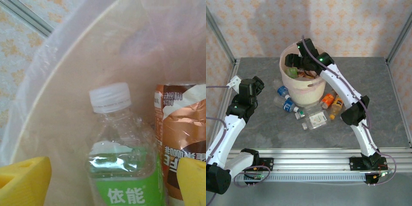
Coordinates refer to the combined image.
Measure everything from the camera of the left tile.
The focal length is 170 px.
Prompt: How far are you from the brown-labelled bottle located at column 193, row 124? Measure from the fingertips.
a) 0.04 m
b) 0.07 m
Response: b

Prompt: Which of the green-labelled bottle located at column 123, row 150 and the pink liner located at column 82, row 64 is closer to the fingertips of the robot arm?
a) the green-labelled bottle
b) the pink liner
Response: a

